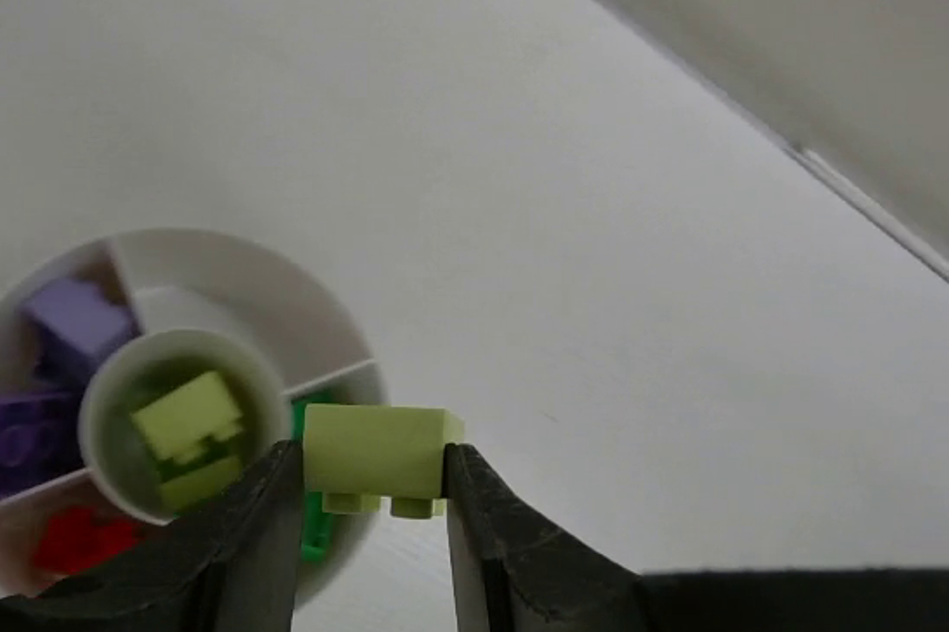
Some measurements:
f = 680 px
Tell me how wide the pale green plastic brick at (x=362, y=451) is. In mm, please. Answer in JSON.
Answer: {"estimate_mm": 18}
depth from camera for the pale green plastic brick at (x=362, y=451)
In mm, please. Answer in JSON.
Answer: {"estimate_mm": 143}
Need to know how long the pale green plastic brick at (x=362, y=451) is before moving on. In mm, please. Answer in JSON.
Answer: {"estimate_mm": 30}
